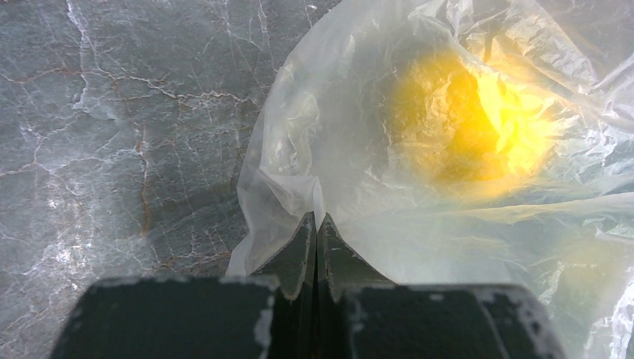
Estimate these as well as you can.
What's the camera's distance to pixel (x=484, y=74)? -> Around 17.3cm.
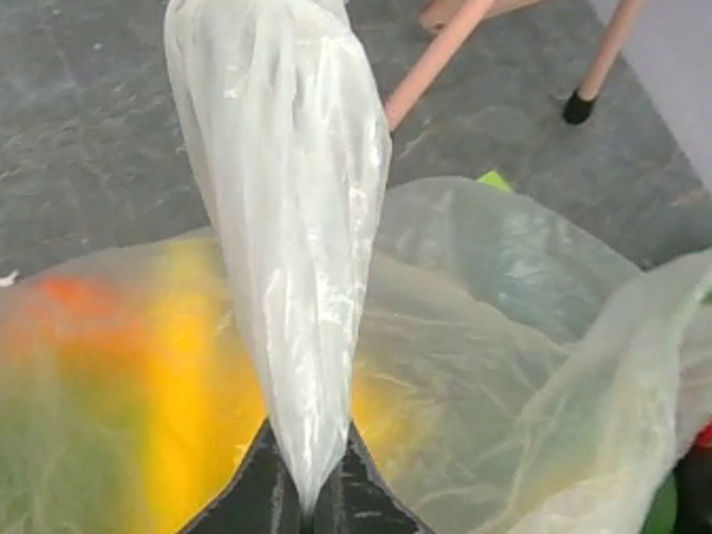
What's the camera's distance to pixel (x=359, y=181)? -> Around 13.2cm.
